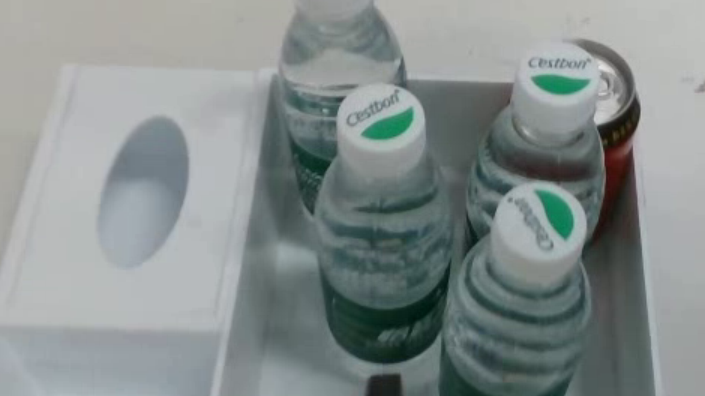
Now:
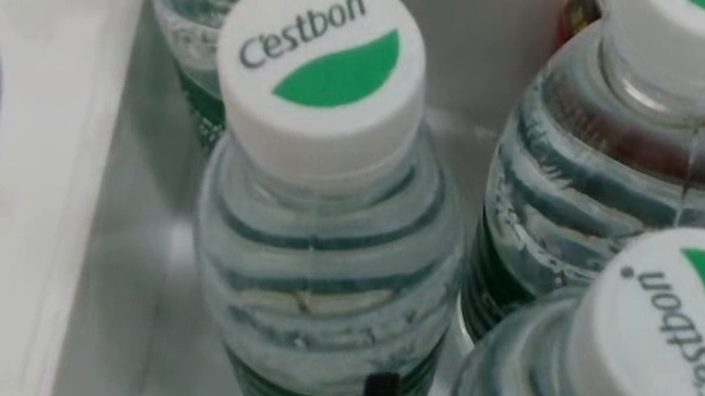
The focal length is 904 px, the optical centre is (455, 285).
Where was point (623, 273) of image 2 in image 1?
[508, 200]
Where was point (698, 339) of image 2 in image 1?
[538, 223]
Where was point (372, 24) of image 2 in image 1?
[401, 105]
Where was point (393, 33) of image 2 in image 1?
[411, 108]
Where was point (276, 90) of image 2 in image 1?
[361, 134]
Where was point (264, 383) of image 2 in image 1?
[348, 303]
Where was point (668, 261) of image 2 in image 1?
[527, 194]
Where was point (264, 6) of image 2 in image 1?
[356, 100]
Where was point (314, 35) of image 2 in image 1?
[377, 111]
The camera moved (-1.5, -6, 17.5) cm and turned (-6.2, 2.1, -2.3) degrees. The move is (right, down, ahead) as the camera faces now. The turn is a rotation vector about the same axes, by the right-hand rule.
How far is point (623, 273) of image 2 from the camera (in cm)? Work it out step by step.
In image 1: (508, 200)
Lens distortion: small
With the camera's turn undone = (508, 200) rotated by (6.2, -2.1, 2.3) degrees = (481, 102)
Disparity in y = 102 - 273 = -171 px
Pixels from centre = 102 - 285 = -183 px
Depth = (focal length * move down - pixels from centre * move ahead) / disparity = (904 * (-6) - (-183) * 17.5) / (-171) = (-5424 - (-3202.5)) / (-171) = -2221.5 / (-171) = 13.0 cm
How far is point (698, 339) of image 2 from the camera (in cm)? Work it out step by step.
In image 1: (538, 223)
Lens distortion: small
With the camera's turn undone = (538, 223) rotated by (6.2, -2.1, 2.3) degrees = (510, 127)
Disparity in y = 127 - 339 = -212 px
Pixels from centre = 127 - 285 = -158 px
Depth = (focal length * move down - pixels from centre * move ahead) / disparity = (904 * (-6) - (-158) * 17.5) / (-212) = (-5424 - (-2765)) / (-212) = -2659 / (-212) = 12.5 cm
